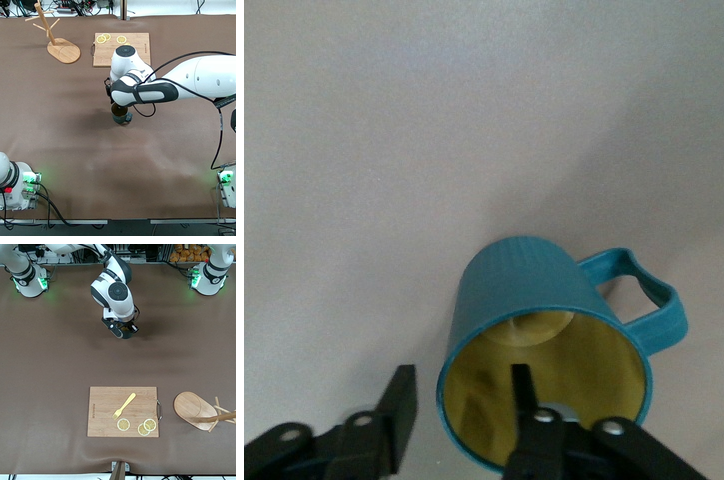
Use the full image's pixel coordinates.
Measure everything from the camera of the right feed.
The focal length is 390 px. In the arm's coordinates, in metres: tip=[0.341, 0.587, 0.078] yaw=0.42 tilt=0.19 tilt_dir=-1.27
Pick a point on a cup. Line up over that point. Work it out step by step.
Cup: at (527, 300)
Going straight down, the gripper lands at: (473, 301)
Offset right in the image ≈ 0.025 m
Offset up in the image ≈ 0.042 m
Image right, in the arm's axes = (cos(yaw), sin(yaw)) = (cos(0.42), sin(0.42)) = (0.913, 0.408)
Image up, in the arm's axes = (-sin(yaw), cos(yaw)) = (-0.408, 0.913)
Move = offset right × image right + offset up × image up = 0.025 × (0.913, 0.408) + 0.042 × (-0.408, 0.913) = (0.006, 0.049) m
New position = tip + move = (0.341, 0.587) + (0.006, 0.049) = (0.347, 0.636) m
Distance to move = √(0.006² + 0.049²) = 0.049 m
Lined up to begin with (within 0.02 m)? 0.049 ≥ 0.02, so no
